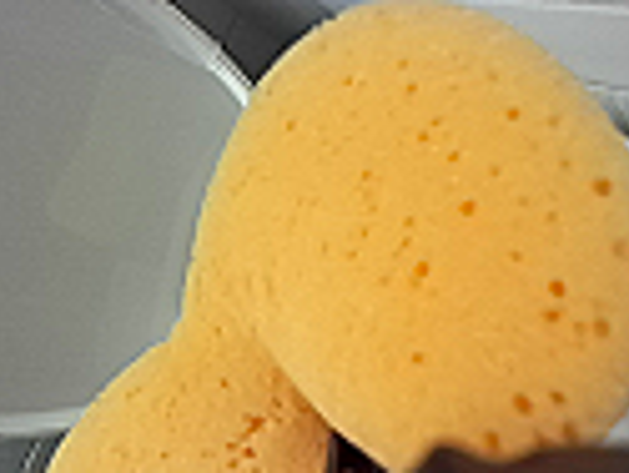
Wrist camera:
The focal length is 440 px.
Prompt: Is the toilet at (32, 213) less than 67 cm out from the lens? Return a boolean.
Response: true

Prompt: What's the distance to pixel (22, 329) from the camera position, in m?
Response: 0.346 m

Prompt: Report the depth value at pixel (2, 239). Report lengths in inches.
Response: 12.7 in

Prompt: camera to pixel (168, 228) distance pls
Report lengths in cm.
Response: 38.2 cm

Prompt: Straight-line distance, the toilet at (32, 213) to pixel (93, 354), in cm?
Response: 13.1 cm

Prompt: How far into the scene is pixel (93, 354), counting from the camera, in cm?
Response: 37.6 cm

